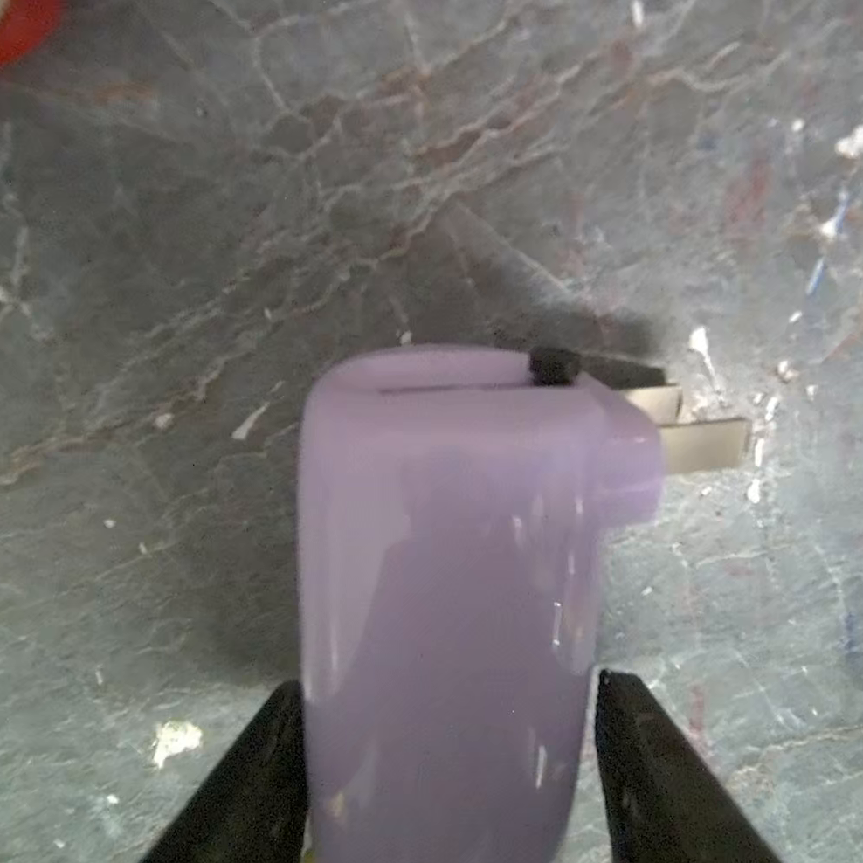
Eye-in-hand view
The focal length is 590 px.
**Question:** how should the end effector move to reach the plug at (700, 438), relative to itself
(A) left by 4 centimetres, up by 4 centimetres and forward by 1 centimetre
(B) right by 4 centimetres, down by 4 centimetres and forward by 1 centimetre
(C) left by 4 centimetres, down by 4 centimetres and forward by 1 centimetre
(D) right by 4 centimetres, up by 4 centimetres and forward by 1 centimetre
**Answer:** (D) right by 4 centimetres, up by 4 centimetres and forward by 1 centimetre

